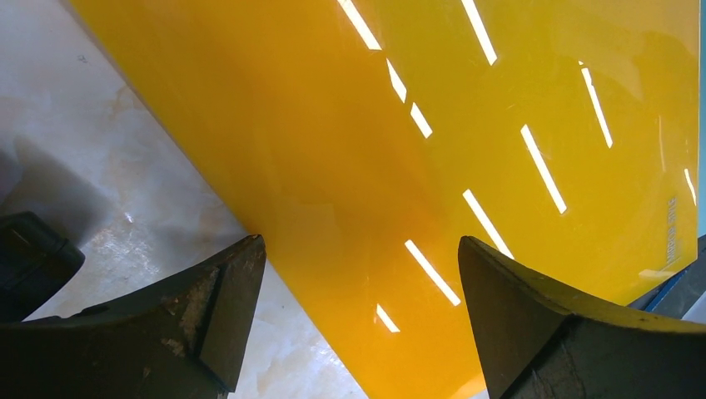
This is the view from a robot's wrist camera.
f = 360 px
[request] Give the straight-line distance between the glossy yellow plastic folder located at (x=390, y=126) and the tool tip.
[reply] 5.1 centimetres
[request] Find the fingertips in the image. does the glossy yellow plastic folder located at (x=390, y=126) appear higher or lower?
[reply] higher
